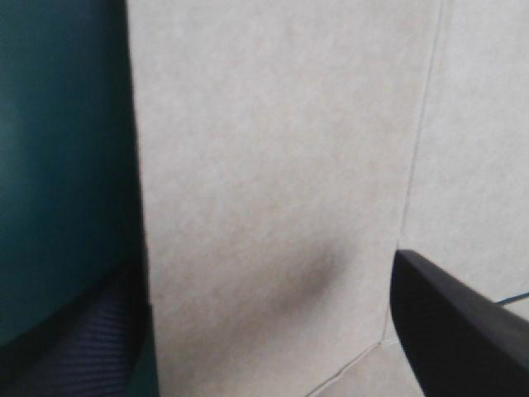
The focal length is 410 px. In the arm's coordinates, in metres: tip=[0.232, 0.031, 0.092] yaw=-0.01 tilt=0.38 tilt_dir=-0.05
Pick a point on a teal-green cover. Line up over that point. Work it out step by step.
Teal-green cover: pixel (58, 124)
Spot straight below the gripper: (266, 285)
Gap right in the picture ≈ -0.047 m
Gap up in the picture ≈ 0.051 m
Picture right, in the arm's axes = (cos(yaw), sin(yaw)) = (cos(-0.01), sin(-0.01)) = (1.000, -0.010)
Picture up, in the arm's axes = (-sin(yaw), cos(yaw)) = (0.010, 1.000)
Move = gap right · picture right + gap up · picture up = -0.047 · (1.000, -0.010) + 0.051 · (0.010, 1.000) = (-0.046, 0.051) m
Goal = tip + move = (0.232, 0.031) + (-0.046, 0.051) = (0.186, 0.082) m
Length of the move = √((-0.046)² + 0.051²) = 0.069 m
Lined up before the move (within 0.02 m)? 0.069 ≥ 0.02, so no
